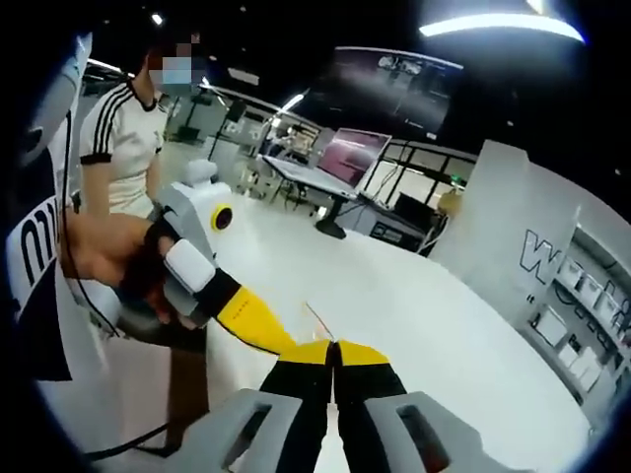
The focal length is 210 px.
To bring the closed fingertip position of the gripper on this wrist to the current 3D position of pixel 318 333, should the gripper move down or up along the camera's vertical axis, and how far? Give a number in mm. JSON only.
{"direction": "down", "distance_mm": 54}

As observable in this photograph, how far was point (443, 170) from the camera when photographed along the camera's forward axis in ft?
10.983

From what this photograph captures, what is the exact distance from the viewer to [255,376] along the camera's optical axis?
0.505 feet

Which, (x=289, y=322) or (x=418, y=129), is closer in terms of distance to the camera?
(x=289, y=322)

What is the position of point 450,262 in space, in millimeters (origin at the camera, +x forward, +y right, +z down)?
(2497, 1688, 230)

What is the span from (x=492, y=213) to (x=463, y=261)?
0.772 m

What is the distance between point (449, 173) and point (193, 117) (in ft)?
19.685

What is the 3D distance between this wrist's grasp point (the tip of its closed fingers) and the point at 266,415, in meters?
0.086

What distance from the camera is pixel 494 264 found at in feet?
6.540

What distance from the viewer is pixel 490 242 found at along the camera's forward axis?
207.0 cm

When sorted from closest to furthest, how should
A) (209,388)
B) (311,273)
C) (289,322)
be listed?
(209,388), (289,322), (311,273)

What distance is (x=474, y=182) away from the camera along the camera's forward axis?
2280mm

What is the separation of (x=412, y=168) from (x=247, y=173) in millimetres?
3538

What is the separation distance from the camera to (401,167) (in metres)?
4.201

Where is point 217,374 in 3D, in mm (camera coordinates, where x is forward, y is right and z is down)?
(135, -94, 111)

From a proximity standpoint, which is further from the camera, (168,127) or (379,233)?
(168,127)

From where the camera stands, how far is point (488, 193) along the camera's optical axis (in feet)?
6.943

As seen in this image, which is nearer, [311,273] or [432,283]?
[311,273]

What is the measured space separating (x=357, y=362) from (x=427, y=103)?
738 millimetres

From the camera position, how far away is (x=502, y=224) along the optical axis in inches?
76.86

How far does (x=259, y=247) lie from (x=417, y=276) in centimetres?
53.7

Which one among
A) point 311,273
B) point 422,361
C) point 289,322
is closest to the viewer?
point 289,322

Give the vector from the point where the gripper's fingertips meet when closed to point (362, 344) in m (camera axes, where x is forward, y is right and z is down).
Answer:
(0.129, 0.037, 0.078)

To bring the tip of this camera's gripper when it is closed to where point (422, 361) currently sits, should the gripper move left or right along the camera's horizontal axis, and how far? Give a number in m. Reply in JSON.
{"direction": "right", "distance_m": 0.138}

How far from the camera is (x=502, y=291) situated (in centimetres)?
183.7

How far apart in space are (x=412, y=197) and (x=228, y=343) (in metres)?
3.869

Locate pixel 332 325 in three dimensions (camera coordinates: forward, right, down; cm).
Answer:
(27.0, 0.8, 10.9)
